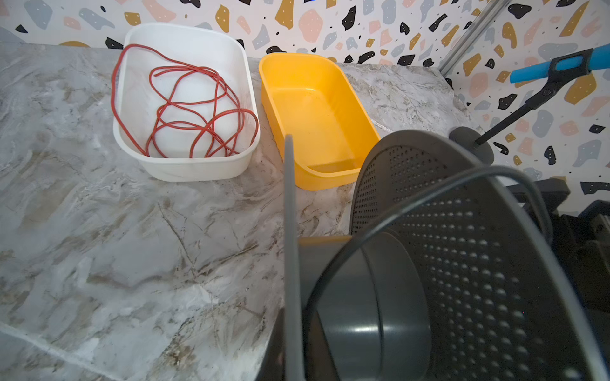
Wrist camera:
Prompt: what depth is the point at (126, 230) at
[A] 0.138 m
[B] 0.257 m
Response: [B]

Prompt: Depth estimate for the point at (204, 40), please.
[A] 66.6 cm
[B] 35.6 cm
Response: [B]

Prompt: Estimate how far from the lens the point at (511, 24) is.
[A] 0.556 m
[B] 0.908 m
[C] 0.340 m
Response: [A]

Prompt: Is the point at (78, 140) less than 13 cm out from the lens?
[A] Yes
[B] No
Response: [B]

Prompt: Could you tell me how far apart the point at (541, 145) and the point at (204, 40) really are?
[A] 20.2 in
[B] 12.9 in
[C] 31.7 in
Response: [C]

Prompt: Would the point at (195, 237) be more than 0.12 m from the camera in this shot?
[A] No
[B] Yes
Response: [B]

